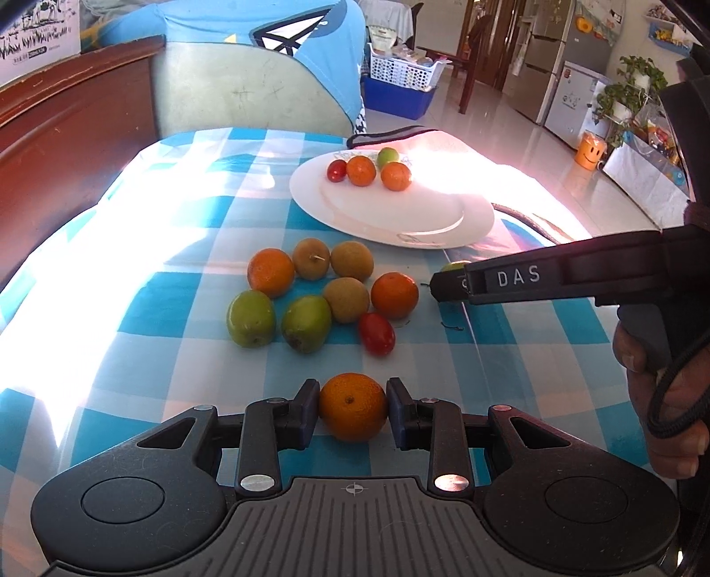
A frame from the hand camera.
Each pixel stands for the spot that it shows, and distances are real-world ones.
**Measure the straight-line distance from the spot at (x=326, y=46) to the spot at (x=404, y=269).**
351 mm

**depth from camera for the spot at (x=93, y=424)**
139 mm

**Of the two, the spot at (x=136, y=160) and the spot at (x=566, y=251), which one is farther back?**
The spot at (x=136, y=160)

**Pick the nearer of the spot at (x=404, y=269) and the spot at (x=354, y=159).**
The spot at (x=404, y=269)

